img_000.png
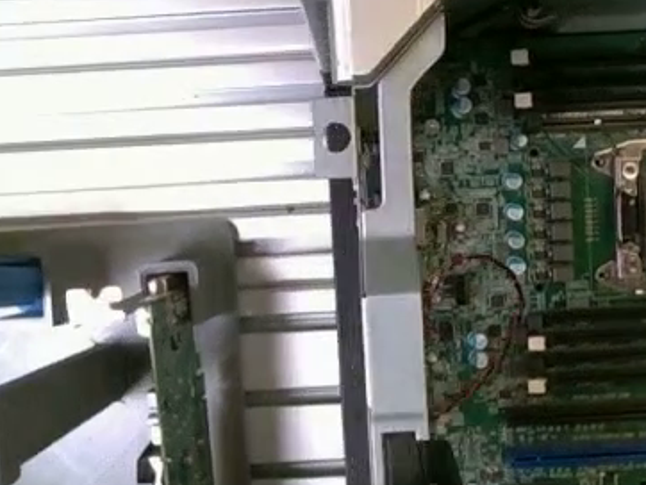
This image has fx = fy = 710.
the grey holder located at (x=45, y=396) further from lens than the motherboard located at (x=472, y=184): no
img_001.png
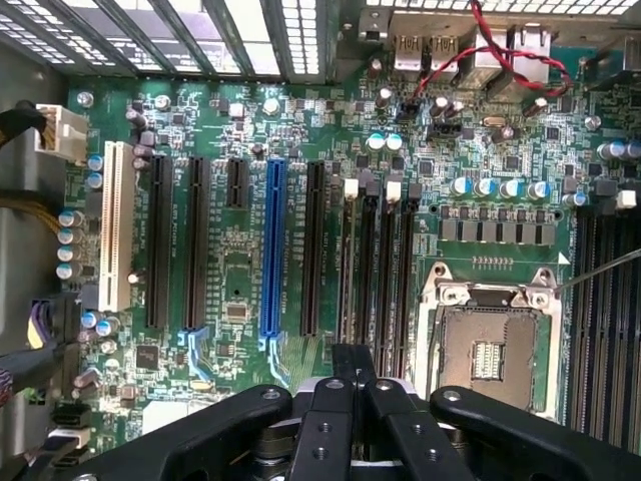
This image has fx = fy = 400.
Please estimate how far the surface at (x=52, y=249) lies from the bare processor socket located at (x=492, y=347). 0.240m
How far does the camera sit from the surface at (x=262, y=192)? 0.211m
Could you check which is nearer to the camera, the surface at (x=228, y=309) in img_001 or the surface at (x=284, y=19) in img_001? the surface at (x=284, y=19) in img_001
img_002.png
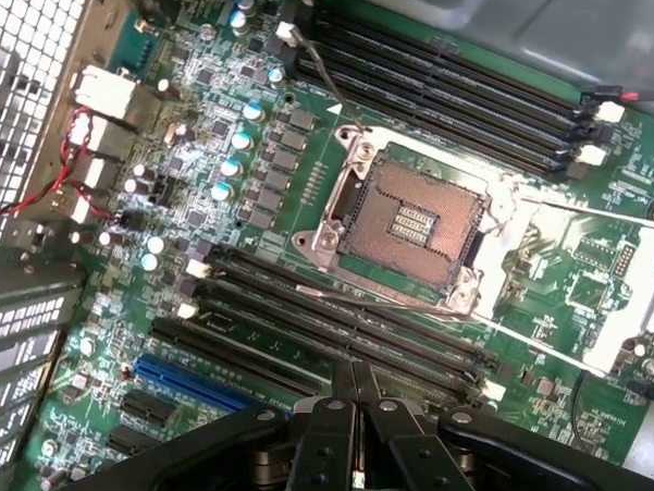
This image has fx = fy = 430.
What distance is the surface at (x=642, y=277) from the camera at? 0.159m
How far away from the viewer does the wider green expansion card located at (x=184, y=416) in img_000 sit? 0.318m
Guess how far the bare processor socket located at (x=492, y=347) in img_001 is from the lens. 0.209m
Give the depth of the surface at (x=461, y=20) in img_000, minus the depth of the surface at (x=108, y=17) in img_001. 0.154m
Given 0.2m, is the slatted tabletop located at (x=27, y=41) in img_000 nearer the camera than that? no
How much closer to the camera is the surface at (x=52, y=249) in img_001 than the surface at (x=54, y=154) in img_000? 0.172m
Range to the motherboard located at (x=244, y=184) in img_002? 0.213m
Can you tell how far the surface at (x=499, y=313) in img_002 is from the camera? 0.211m
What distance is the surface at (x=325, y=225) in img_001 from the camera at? 0.210m
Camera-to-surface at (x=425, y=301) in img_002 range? 0.211m
